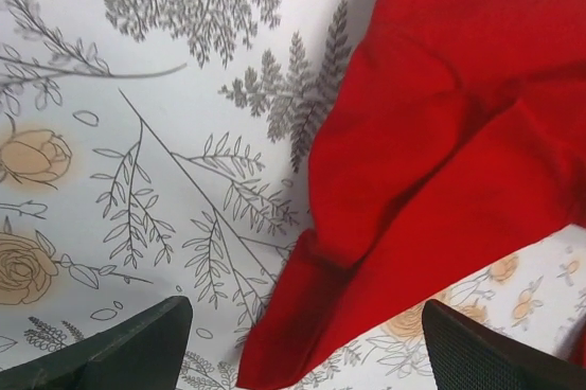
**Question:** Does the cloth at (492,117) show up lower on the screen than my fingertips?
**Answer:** No.

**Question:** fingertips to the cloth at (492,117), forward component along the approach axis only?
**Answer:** 64 mm.

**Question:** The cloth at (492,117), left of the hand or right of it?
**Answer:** For the cloth at (492,117), it's right.

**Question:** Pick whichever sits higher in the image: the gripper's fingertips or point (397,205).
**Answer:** In the image, point (397,205) appears higher than the gripper's fingertips.

